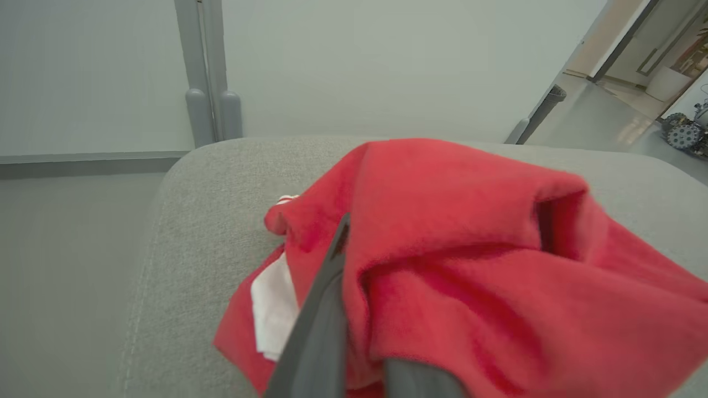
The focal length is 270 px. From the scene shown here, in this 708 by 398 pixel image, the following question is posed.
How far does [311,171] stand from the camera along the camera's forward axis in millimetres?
285

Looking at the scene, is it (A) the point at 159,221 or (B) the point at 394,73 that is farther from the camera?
(B) the point at 394,73

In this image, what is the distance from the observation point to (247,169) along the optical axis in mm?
274

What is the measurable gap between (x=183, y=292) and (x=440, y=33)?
736 millimetres

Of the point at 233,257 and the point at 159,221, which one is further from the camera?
the point at 159,221

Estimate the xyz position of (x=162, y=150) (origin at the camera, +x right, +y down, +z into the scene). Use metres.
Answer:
(-0.462, -0.116, 0.643)

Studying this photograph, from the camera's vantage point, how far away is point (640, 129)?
2.43 metres

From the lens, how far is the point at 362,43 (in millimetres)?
611

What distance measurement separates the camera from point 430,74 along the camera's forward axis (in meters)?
0.72

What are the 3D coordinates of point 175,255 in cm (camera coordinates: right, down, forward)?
(-13.8, 4.4, 20.7)

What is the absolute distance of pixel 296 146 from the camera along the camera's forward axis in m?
0.32

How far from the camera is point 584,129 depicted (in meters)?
2.07

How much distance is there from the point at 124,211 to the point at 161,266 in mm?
528

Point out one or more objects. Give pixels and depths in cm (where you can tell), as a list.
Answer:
- clothing (469, 249)
- grey seat (182, 221): 22.9 cm

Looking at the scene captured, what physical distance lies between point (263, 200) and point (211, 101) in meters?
0.48

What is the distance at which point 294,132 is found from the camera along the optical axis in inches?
28.23

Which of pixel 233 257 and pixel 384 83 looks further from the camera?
pixel 384 83

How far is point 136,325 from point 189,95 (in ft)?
1.76
